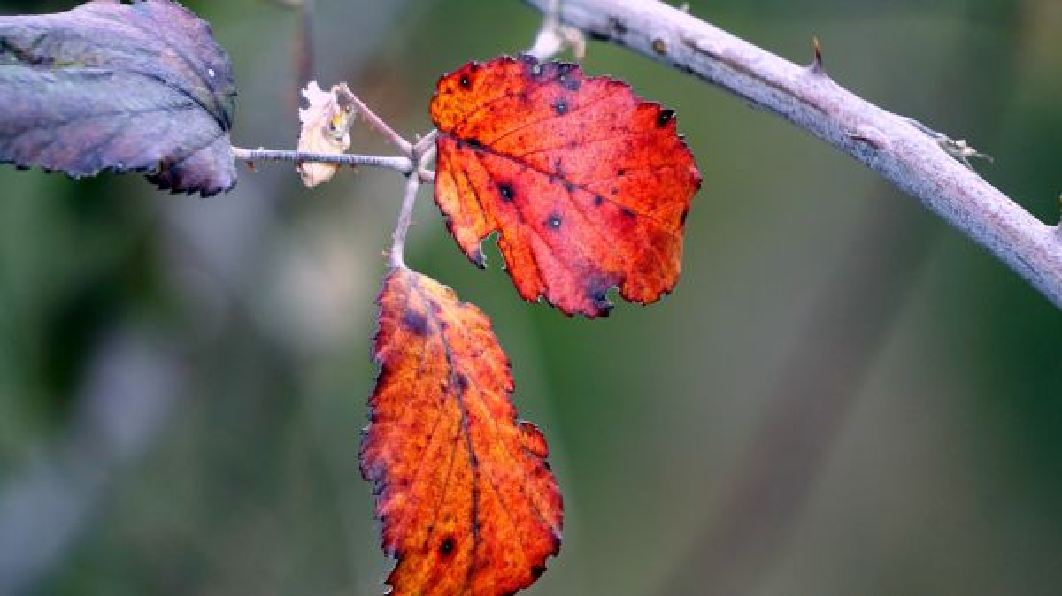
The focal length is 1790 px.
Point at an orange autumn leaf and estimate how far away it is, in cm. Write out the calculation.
Pixel: (561, 181)
Endpoints: (441, 82), (678, 273)
Span in the image = sqrt((678 - 441)**2 + (273 - 82)**2) = 304 px
Physical span ~ 4.5 cm
Depth = focal length * physical span / span in the image = 1790 * 4.5 / 304 = 26.5 cm
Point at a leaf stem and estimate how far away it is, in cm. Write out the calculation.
Pixel: (404, 221)
Endpoints: (395, 267), (415, 175)
Span in the image = sqrt((415 - 395)**2 + (267 - 175)**2) = 94 px
Physical span ~ 1.4 cm
Depth = focal length * physical span / span in the image = 1790 * 1.4 / 94 = 26.7 cm
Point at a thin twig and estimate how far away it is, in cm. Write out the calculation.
Pixel: (324, 158)
Endpoints: (232, 152), (413, 167)
Span in the image = sqrt((413 - 232)**2 + (167 - 152)**2) = 182 px
Physical span ~ 2.7 cm
Depth = focal length * physical span / span in the image = 1790 * 2.7 / 182 = 26.6 cm
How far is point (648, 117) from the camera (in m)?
0.258
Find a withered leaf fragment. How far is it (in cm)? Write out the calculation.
Pixel: (324, 129)
Endpoints: (314, 186), (333, 85)
Span in the image = sqrt((333 - 314)**2 + (186 - 85)**2) = 103 px
Physical span ~ 1.6 cm
Depth = focal length * physical span / span in the image = 1790 * 1.6 / 103 = 27.8 cm
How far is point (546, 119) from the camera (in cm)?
26.1
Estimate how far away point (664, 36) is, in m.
0.284
